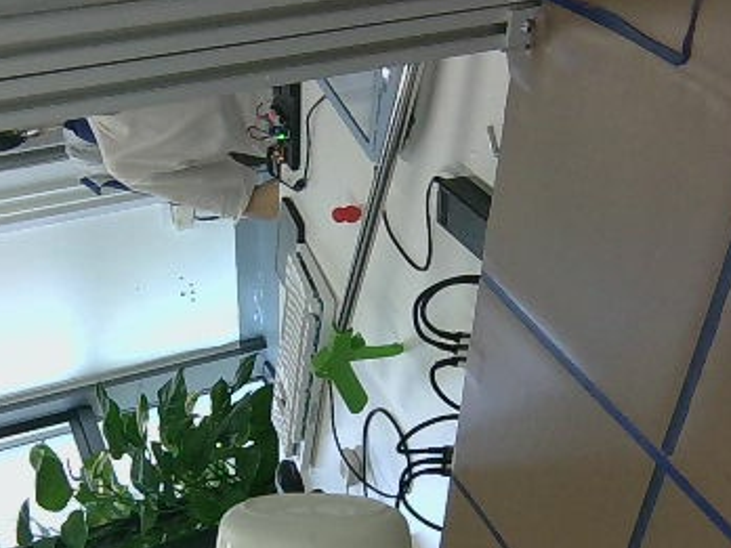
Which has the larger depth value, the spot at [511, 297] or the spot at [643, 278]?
The spot at [511, 297].

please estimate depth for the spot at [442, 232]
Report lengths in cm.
~105.0 cm.

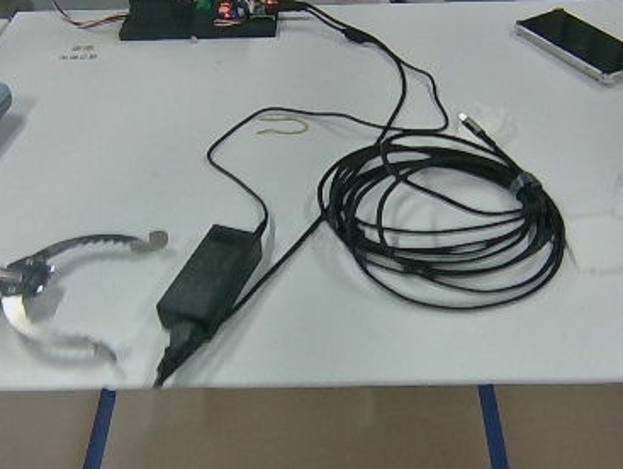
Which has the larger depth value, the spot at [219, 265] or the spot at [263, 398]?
The spot at [219, 265].

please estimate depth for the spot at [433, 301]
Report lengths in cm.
~64.7 cm.

